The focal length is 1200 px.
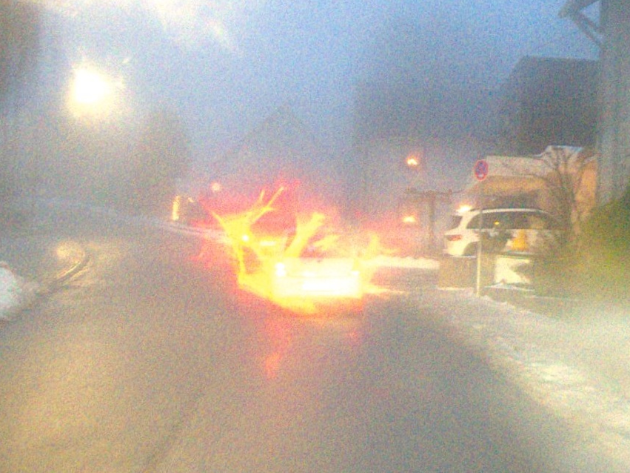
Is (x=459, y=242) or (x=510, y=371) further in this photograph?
(x=459, y=242)

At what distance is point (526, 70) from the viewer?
32.6 m

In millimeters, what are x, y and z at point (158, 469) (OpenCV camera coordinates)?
(-989, 1409, 7771)

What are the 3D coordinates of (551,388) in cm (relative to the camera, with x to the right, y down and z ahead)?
(220, 135, 1095)

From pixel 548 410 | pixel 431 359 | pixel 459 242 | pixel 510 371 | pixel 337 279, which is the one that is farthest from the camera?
pixel 459 242

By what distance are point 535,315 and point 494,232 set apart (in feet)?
19.2

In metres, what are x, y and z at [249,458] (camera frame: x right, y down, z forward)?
(-0.43, 1.40, 8.02)

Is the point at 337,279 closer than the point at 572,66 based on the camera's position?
Yes

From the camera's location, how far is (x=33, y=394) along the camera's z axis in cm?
1070

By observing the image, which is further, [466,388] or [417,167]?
[417,167]

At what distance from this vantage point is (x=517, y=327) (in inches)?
658

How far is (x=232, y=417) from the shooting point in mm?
9674

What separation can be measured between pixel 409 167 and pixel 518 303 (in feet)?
123

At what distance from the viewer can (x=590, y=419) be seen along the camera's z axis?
30.5ft

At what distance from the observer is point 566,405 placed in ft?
33.1

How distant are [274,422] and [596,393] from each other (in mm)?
3005

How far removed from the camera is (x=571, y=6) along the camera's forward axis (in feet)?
85.2

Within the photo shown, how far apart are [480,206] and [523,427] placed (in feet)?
50.4

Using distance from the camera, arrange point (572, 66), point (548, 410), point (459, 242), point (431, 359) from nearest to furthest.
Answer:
point (548, 410), point (431, 359), point (459, 242), point (572, 66)

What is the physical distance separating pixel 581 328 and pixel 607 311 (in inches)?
16.8

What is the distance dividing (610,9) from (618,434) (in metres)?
19.0

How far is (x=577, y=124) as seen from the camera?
22.1m

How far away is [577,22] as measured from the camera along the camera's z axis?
86.1 feet
